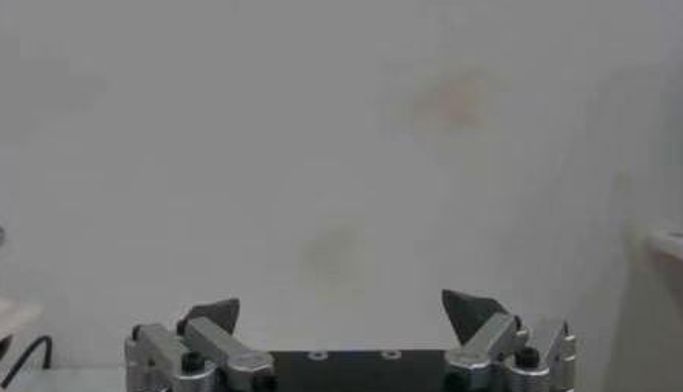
Estimate depth: the spot at column 308, row 73.
Answer:
57.8 centimeters.
Estimate depth: the spot at column 351, row 189.
Answer:
60.7 centimeters.
What is the Euclidean distance between the spot at column 351, row 189 and the spot at column 666, row 73?
Answer:
39.3 centimeters.
Are the camera and the spot at column 285, row 140 separated by more than 30 centimeters? Answer yes or no.
Answer:
Yes.
